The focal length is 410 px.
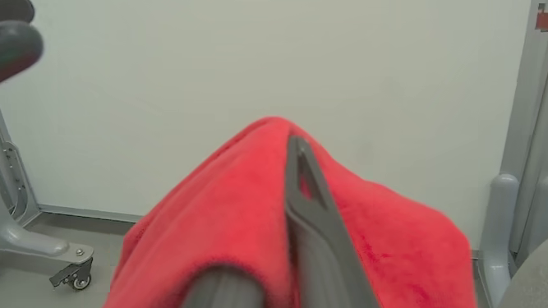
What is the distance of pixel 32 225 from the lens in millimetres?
941

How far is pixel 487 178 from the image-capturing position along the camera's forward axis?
2.139 feet

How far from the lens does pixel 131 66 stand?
698 mm

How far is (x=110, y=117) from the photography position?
0.762 m

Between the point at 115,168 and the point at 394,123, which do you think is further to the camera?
the point at 115,168

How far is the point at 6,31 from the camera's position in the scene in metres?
0.103

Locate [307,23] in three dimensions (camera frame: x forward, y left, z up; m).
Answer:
(0.594, -0.052, 0.198)

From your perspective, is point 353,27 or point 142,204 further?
point 142,204

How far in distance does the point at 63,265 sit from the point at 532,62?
2.938ft

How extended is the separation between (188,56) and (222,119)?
125mm

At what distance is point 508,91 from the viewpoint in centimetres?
58.0

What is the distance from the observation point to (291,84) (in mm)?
648

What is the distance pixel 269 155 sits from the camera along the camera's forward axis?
0.102 meters

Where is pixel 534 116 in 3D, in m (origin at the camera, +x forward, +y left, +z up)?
(0.596, -0.389, 0.056)

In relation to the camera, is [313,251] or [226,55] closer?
[313,251]

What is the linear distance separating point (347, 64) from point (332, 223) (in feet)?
1.832

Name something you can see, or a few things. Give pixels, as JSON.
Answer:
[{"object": "red cloth", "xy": [399, 279]}]

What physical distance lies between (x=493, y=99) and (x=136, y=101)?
1.948 feet
